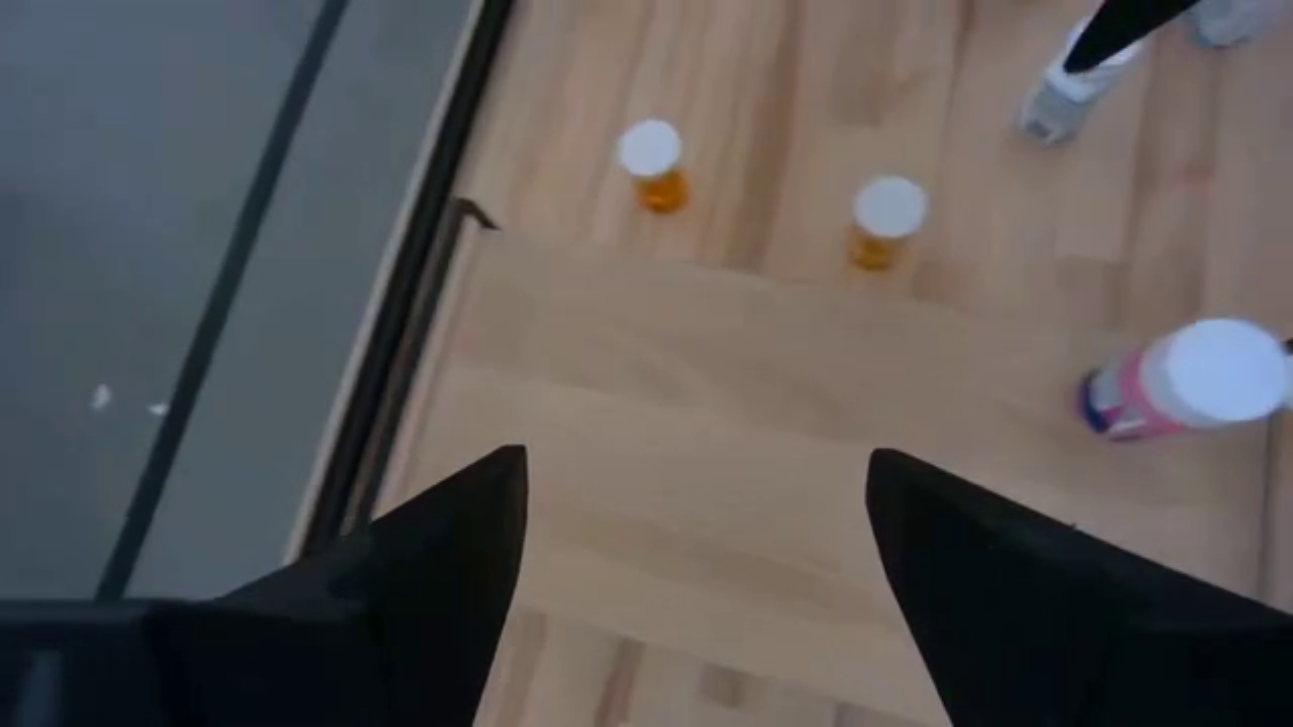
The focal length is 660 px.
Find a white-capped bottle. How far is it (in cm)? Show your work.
Pixel: (1205, 380)
Edges: (1173, 334), (1193, 429)
Size in the image = √((1193 − 1173)² + (429 − 334)²) = 97 px
Physical size ≈ 3.7 cm
Distance = focal length × physical size ÷ size in the image = 660 × 3.7 ÷ 97 = 25.2 cm
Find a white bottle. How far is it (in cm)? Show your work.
Pixel: (1065, 93)
Edges: (1052, 61), (1098, 98)
Size in the image = √((1098 − 1052)² + (98 − 61)²) = 59 px
Physical size ≈ 3.9 cm
Distance = focal length × physical size ÷ size in the image = 660 × 3.9 ÷ 59 = 43.6 cm
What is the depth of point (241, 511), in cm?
145.3
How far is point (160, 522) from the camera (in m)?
1.484
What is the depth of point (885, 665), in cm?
29.6
